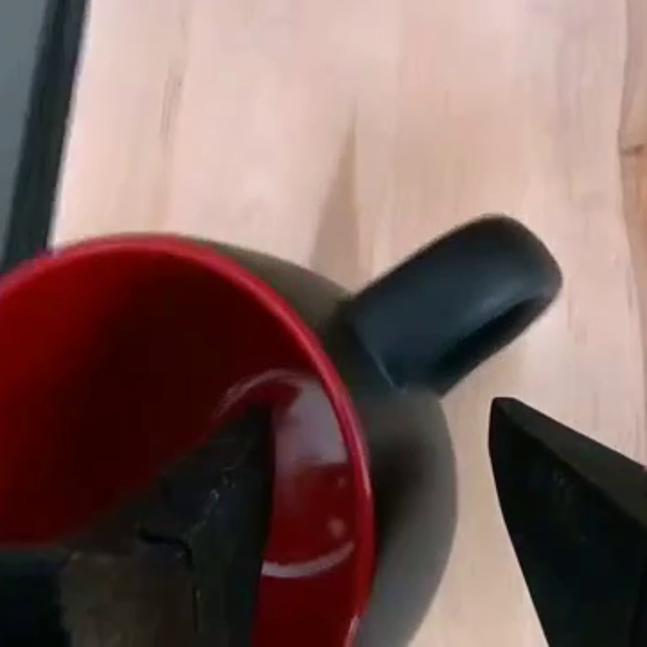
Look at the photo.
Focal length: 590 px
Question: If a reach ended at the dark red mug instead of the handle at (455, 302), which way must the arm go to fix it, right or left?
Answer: right

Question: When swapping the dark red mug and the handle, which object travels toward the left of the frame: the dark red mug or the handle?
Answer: the handle

